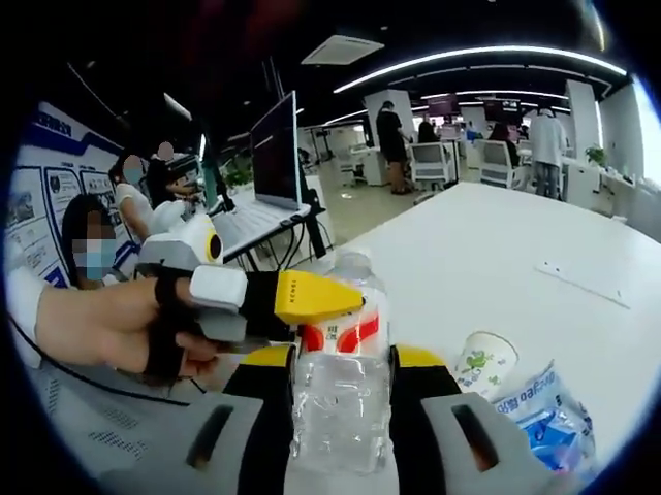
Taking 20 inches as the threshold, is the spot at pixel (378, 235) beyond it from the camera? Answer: Yes
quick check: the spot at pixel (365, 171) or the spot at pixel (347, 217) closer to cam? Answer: spot at pixel (347, 217)
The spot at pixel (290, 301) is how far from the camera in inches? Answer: 3.8
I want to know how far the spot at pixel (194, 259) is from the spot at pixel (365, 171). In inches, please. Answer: 178.5
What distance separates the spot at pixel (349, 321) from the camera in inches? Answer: 4.2
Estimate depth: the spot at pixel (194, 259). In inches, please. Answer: 5.3
